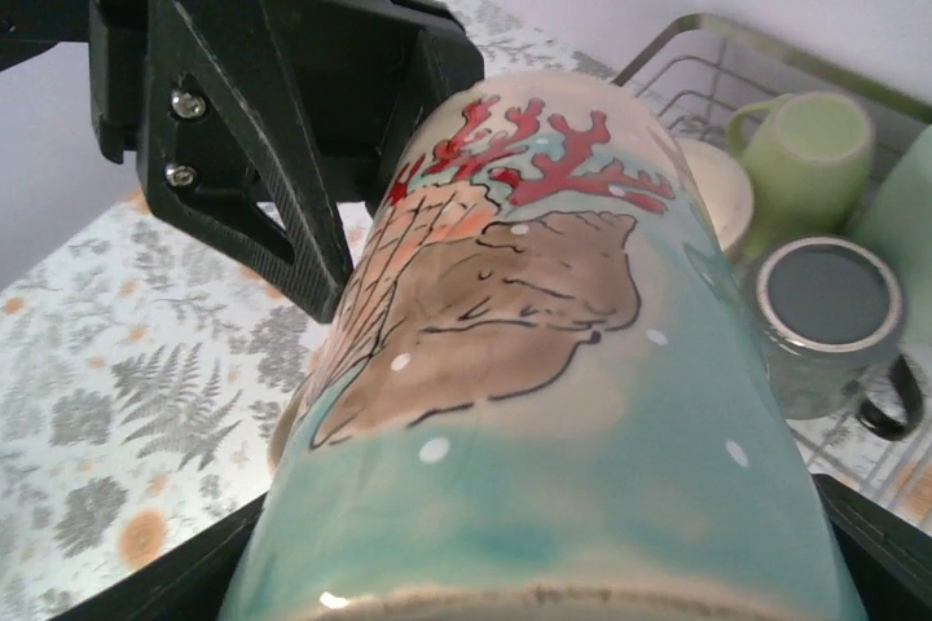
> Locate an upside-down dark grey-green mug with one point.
x=823, y=311
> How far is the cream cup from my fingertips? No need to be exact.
29 centimeters from the fingertips.
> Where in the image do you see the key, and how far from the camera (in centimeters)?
This image doesn't seem to have a key in it.
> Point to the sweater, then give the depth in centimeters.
This photo doesn't show any sweater.
